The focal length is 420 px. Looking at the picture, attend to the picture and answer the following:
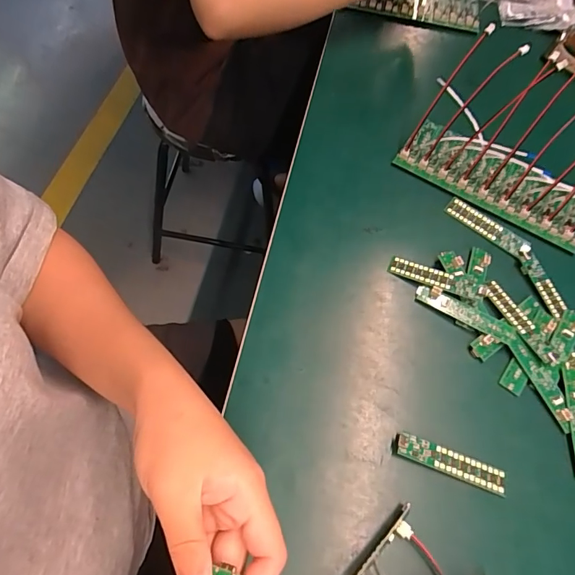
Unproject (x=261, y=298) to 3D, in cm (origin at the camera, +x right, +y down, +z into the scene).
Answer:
(-2.3, 0.9, 36.2)

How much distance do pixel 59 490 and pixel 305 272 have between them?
24.6 centimetres

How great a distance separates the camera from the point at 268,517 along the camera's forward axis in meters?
0.208

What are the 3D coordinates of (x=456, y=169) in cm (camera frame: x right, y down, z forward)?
(17.8, -12.4, 43.8)

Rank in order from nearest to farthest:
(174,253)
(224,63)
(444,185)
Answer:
(444,185) → (224,63) → (174,253)

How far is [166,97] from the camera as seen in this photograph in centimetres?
69.0

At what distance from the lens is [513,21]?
57.9 centimetres

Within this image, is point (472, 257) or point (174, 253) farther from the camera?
point (174, 253)

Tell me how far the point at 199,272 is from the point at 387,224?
84.1cm

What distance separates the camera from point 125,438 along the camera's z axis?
34.1 cm

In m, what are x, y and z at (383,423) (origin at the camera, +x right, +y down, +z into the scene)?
(0.073, 0.105, 0.320)

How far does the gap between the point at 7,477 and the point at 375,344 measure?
0.262m

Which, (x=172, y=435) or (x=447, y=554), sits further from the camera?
(x=447, y=554)

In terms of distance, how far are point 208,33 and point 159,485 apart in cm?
44.9

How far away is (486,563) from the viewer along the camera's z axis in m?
0.282

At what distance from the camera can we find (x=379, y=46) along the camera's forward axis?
1.851ft

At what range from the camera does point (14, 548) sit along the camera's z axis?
0.743 ft

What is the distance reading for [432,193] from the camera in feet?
1.409

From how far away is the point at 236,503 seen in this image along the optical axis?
20.8cm

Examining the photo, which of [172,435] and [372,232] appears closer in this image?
[172,435]

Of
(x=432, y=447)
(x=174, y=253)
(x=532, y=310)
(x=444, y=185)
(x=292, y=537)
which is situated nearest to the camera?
(x=292, y=537)

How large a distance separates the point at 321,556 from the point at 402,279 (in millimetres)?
228

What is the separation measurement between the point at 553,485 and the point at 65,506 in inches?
13.51
